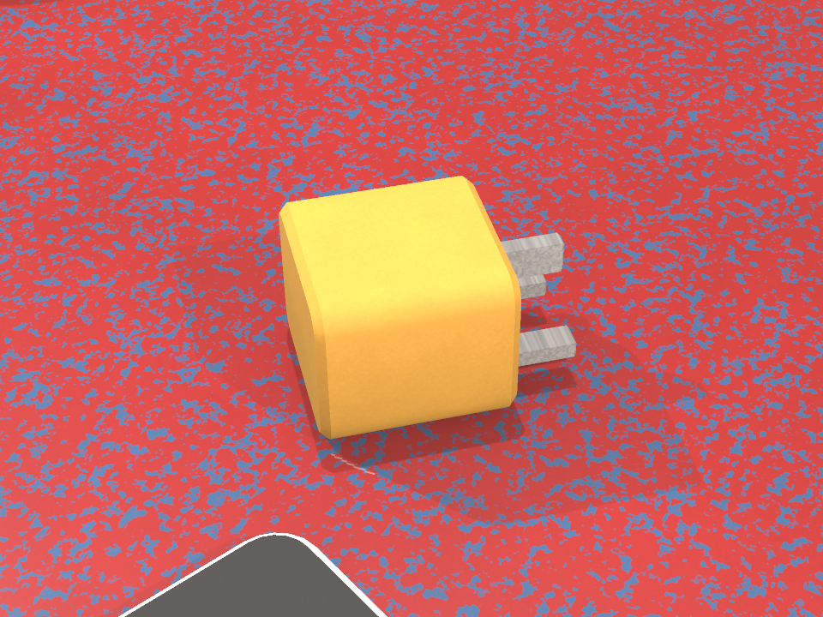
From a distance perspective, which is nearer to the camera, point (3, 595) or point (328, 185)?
point (3, 595)

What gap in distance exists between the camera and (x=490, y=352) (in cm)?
33.0

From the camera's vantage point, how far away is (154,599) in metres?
0.297

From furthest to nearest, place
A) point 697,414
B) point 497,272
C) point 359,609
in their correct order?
point 697,414, point 497,272, point 359,609

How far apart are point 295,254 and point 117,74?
148 mm

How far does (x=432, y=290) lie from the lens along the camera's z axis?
320 mm

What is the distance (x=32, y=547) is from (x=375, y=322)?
3.30 inches

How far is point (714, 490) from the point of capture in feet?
1.075

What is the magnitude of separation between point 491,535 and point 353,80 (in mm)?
176

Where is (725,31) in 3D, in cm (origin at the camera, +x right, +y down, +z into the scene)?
(9.5, -8.4, 46.9)

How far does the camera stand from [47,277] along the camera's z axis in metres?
0.383

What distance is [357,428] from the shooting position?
1.097 ft

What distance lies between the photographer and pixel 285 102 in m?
0.442

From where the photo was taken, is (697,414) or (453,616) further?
(697,414)

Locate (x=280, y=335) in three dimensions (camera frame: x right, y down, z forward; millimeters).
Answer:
(-31, 6, 366)

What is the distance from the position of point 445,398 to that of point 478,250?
0.033m

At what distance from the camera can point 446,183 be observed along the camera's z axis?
0.347 metres

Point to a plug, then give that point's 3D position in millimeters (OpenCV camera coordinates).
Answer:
[411,305], at (0, -1, 318)
